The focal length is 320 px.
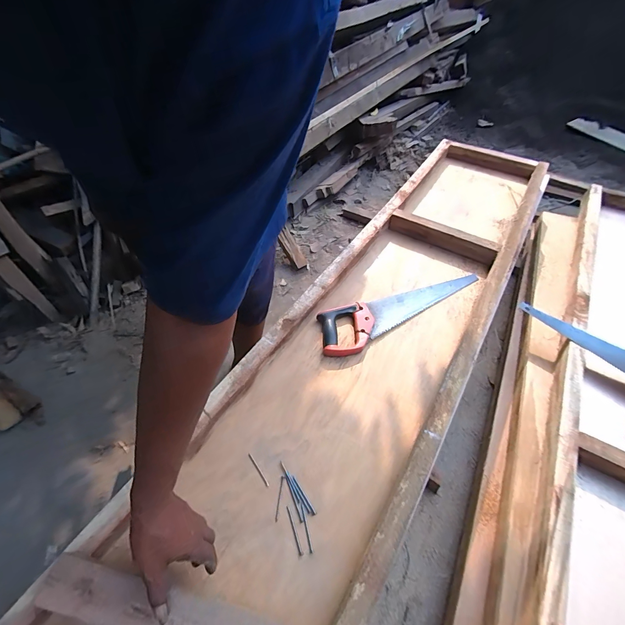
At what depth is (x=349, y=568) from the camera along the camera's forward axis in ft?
1.628

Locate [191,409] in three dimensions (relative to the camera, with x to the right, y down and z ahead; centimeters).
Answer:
(-12.7, 10.2, 33.5)

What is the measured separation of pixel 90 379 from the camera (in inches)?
41.92

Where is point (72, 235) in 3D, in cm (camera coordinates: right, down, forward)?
(-87.5, -28.0, 116.7)

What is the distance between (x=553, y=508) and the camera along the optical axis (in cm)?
61.4

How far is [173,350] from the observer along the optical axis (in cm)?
32.8

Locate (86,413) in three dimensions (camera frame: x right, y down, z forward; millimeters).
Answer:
(-693, 309, 981)

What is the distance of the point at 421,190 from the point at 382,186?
2.487 feet

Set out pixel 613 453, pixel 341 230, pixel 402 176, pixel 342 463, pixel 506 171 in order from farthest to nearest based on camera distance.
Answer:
1. pixel 402 176
2. pixel 341 230
3. pixel 506 171
4. pixel 613 453
5. pixel 342 463

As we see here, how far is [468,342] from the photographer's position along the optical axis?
2.274ft

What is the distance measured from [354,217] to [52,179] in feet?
4.189

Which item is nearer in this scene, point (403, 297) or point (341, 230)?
point (403, 297)

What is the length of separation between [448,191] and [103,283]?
1.355 meters

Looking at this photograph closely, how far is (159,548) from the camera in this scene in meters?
0.370

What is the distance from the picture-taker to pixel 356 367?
0.719m

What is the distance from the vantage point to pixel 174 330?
324 millimetres

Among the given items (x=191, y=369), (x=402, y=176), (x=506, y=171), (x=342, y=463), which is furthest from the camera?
(x=402, y=176)

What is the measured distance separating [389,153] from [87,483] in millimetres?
2197

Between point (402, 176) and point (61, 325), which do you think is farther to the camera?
point (402, 176)

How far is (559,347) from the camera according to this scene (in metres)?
0.893

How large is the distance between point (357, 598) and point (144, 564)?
0.912ft

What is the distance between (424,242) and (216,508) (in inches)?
34.14
